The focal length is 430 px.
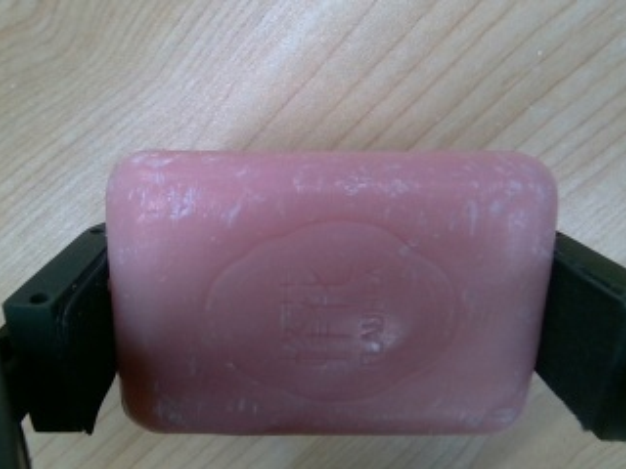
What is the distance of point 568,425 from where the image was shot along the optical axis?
0.128 metres

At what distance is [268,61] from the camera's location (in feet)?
0.348

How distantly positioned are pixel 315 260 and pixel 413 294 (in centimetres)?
1.7

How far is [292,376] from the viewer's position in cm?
7.2

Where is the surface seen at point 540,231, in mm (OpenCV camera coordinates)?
(36, 0, 71)

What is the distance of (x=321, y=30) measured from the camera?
0.106 metres

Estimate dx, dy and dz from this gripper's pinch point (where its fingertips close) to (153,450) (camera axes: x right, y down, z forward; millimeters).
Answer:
(-46, 56, 7)

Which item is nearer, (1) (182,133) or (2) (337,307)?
(2) (337,307)

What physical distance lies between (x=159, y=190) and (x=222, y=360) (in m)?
0.030

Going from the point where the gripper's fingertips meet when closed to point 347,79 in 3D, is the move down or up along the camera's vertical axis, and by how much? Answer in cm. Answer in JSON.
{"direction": "up", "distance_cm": 4.7}

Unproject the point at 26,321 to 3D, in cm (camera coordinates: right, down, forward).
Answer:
(-4.4, 1.3, 6.0)

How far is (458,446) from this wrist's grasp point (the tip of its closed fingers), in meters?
0.071

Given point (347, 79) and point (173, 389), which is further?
point (347, 79)

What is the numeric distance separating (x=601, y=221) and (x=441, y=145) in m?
0.048

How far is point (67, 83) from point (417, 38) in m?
0.090

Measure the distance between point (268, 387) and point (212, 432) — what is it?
15mm

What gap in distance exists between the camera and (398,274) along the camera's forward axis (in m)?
0.070

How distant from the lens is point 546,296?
79 millimetres

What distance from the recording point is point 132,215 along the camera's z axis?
0.065 meters

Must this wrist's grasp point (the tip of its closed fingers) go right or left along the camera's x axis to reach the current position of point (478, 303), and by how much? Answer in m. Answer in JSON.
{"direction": "right", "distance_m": 0.029}

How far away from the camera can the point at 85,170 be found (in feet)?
0.351

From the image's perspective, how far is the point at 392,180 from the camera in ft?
0.220

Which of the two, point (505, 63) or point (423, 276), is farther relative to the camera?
point (505, 63)

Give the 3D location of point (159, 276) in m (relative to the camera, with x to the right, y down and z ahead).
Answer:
(-0.025, 0.007, 0.067)

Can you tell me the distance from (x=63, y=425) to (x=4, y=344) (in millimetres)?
16
